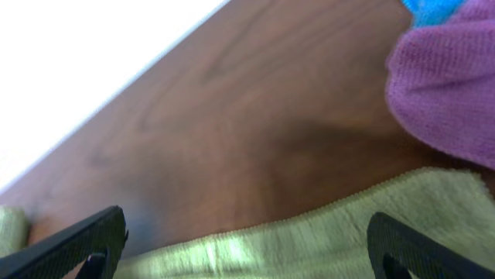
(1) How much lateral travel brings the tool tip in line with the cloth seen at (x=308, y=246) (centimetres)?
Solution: 3.5 cm right.
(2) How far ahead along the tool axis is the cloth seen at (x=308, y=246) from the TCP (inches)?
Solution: 1.1 in.
